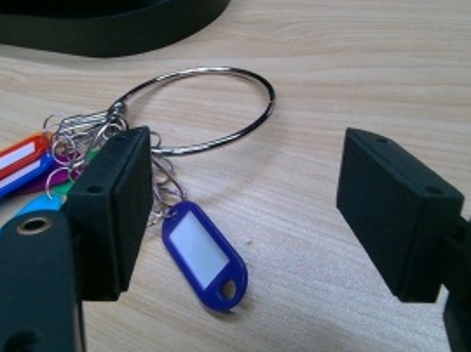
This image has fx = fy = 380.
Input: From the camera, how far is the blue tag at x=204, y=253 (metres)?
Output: 0.140
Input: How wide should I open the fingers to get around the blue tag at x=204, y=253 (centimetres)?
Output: 2.1
